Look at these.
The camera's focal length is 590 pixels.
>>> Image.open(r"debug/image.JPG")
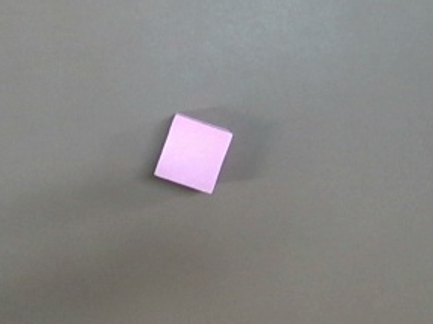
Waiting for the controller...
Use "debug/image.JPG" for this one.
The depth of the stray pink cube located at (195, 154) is 56 cm.
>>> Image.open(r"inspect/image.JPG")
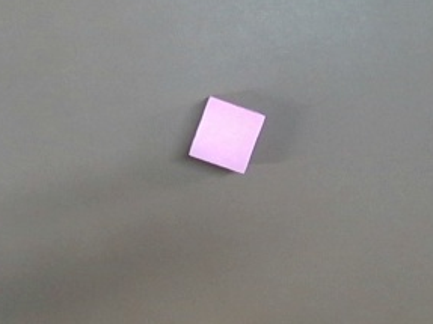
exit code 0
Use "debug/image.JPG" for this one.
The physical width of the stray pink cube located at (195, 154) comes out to 6 cm.
